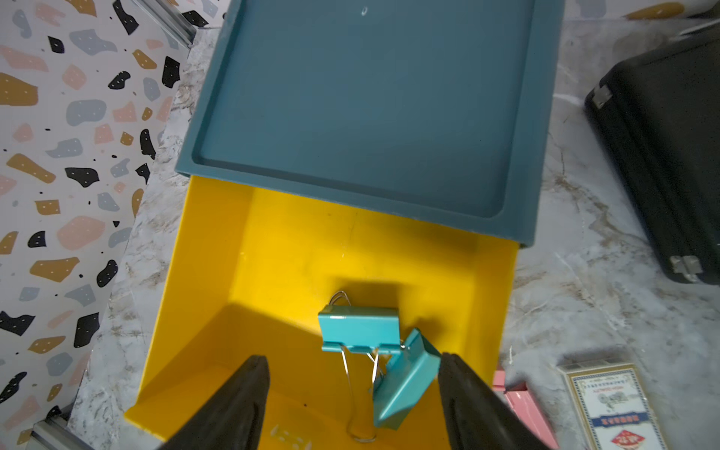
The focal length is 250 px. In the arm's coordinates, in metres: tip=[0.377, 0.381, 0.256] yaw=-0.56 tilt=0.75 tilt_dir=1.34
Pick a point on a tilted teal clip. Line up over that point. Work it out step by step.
Tilted teal clip: pixel (405, 382)
Spot straight below the gripper: (385, 338)
Error right in the image ≈ 0.012 m
Error up in the image ≈ -0.021 m
Image right, in the arm's axes = (cos(yaw), sin(yaw)) = (cos(-0.56), sin(-0.56)) = (0.847, -0.531)
Image up, in the arm's axes = (-sin(yaw), cos(yaw)) = (0.531, 0.847)
Move = error right · image right + error up · image up = 0.012 · (0.847, -0.531) + (-0.021) · (0.531, 0.847) = (-0.001, -0.024) m
Goal = tip + move = (0.377, 0.381) + (-0.001, -0.024) = (0.376, 0.357) m
Distance to move = √((-0.001)² + (-0.024)²) = 0.024 m
Lined up to begin with (within 0.02 m)? 0.024 ≥ 0.02, so no
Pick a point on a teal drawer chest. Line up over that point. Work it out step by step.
Teal drawer chest: pixel (362, 97)
Spot straight below the gripper: (385, 338)
Error right in the image ≈ 0.001 m
Error up in the image ≈ 0.114 m
Image right, in the arm's axes = (cos(yaw), sin(yaw)) = (cos(-0.56), sin(-0.56)) = (0.847, -0.531)
Image up, in the arm's axes = (-sin(yaw), cos(yaw)) = (0.531, 0.847)
Move = error right · image right + error up · image up = 0.001 · (0.847, -0.531) + 0.114 · (0.531, 0.847) = (0.061, 0.096) m
Goal = tip + move = (0.377, 0.381) + (0.061, 0.096) = (0.438, 0.477) m
Distance to move = √(0.061² + 0.096²) = 0.114 m
Lined up to begin with (within 0.02 m)? 0.114 ≥ 0.02, so no
